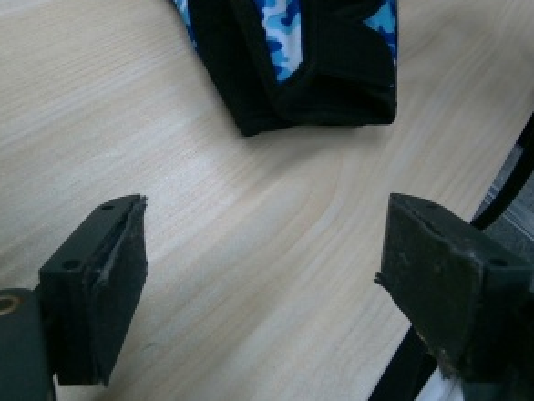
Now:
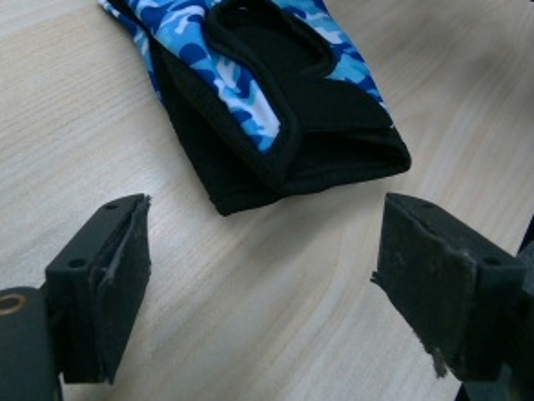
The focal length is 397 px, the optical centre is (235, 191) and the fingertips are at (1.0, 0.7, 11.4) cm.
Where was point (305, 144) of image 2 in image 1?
[314, 84]
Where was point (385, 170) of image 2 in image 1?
[370, 118]
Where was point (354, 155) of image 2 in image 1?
[352, 102]
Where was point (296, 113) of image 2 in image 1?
[318, 54]
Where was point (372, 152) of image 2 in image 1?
[365, 101]
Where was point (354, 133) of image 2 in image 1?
[357, 84]
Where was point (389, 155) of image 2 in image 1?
[377, 108]
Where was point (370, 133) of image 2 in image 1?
[371, 87]
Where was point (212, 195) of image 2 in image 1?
[237, 119]
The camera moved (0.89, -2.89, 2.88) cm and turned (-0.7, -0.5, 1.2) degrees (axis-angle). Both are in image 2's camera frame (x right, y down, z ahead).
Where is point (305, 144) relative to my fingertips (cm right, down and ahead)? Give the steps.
In image 1: (314, 84)
Lens distortion: small
Corrected for the turn = (314, 84) rotated by (0.7, 0.5, -1.2) degrees = (316, 77)
Parallax in y = 77 − 144 = -67 px
Pixels from centre = 77 − 191 = -114 px
Depth = (focal length × move down − pixels from centre × move ahead) ÷ parallax = (397 × (-2.89) − (-114) × 2.88) ÷ (-67) = (-1147.33 − (-328.32)) ÷ (-67) = -819.01 ÷ (-67) = 12.2 cm
Right of the camera = (x − centre x) × depth ÷ focal length = (305 − 235) × 12.2 ÷ 397 = 2.2 cm
Down from the camera = (y − centre y) × depth ÷ focal length = (144 − 191) × 12.2 ÷ 397 = -1.4 cm
Offset = (right, down, depth) − fingertips = (2.2, -1.4, 12.2) − (1.0, 0.7, 11.4) = (1.2, -2.1, 0.8) cm
Would closing now pinch that exact spot? no
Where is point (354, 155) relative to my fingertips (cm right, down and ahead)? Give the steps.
In image 1: (352, 102)
Lens distortion: small
Corrected for the turn = (352, 102) rotated by (0.7, 0.5, -1.2) degrees = (354, 94)
Parallax in y = 94 − 155 = -61 px
Pixels from centre = 94 − 191 = -97 px
Depth = (focal length × move down − pixels from centre × move ahead) ÷ parallax = (397 × (-2.89) − (-97) × 2.88) ÷ (-61) = (-1147.33 − (-279.36)) ÷ (-61) = -867.97 ÷ (-61) = 14.2 cm
Right of the camera = (x − centre x) × depth ÷ focal length = (354 − 235) × 14.2 ÷ 397 = 4.3 cm
Down from the camera = (y − centre y) × depth ÷ focal length = (155 − 191) × 14.2 ÷ 397 = -1.3 cm
Offset = (right, down, depth) − fingertips = (4.3, -1.3, 14.2) − (1.0, 0.7, 11.4) = (3.3, -2.0, 2.8) cm
Would closing now pinch that exact spot? no
